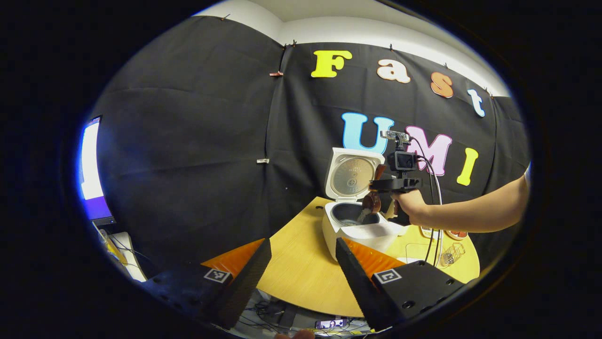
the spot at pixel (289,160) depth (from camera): 41 inches
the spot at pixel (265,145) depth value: 41 inches
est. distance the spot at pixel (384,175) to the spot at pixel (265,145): 33 inches
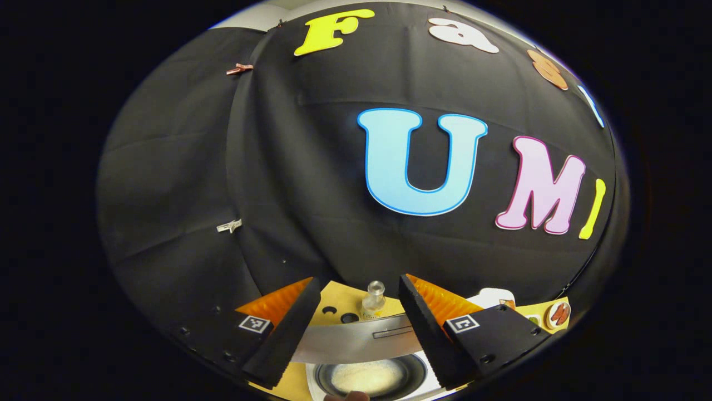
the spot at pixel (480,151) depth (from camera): 13 inches
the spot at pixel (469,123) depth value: 13 inches
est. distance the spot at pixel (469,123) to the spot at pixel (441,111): 3 inches
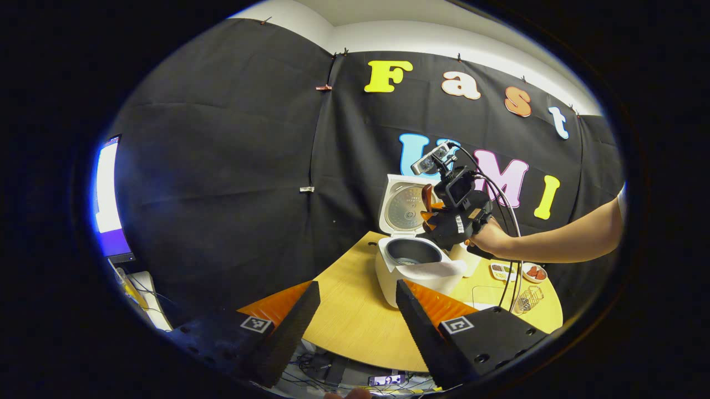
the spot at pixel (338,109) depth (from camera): 38 inches
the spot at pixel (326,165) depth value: 41 inches
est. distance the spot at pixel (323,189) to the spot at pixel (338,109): 23 inches
